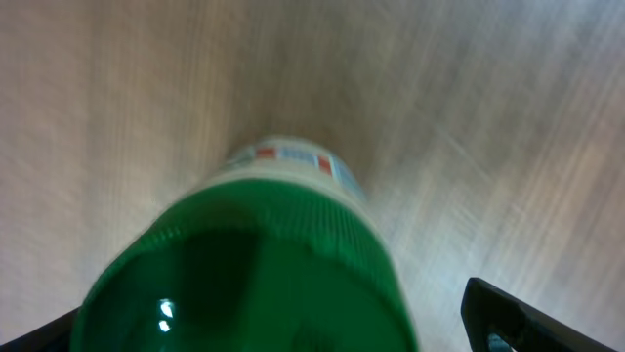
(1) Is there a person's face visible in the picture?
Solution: No, no face is visible in the picture.
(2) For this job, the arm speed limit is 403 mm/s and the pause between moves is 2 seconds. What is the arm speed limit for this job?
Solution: The arm speed limit is 403 mm/s.
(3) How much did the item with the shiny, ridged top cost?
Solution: The photo can't show what it cost, so I can't tell.
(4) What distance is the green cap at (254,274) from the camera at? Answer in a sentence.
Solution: The depth is 0.055 meters.
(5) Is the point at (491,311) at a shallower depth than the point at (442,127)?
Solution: yes
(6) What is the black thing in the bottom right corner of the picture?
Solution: Part of the gripper
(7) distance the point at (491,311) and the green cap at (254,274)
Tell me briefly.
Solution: Straight line: 0.063 meters.
